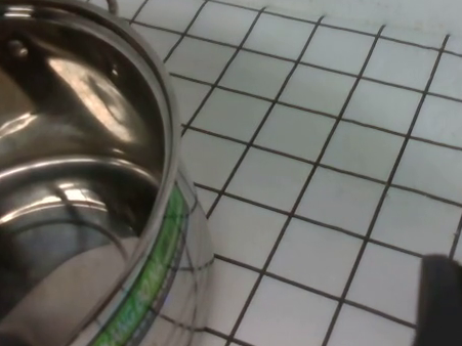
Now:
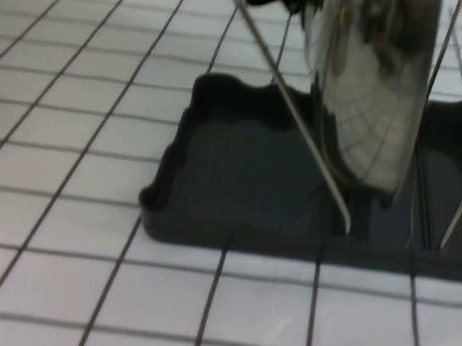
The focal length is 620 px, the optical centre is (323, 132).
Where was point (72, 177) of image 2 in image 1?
out of view
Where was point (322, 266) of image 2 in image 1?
out of view
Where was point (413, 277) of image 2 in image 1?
out of view
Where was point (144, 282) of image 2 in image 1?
out of view
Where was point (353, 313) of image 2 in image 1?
out of view
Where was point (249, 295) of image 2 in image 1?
out of view
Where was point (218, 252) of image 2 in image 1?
out of view
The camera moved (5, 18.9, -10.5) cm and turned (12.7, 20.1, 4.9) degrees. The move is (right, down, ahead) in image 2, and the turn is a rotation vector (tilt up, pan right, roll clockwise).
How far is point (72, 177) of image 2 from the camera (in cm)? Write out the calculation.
Match in image 1: out of view, so can't triangulate
Estimated depth ≈ 34.6 cm
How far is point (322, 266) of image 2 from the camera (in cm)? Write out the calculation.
Match in image 1: out of view, so can't triangulate
Estimated depth ≈ 31.2 cm
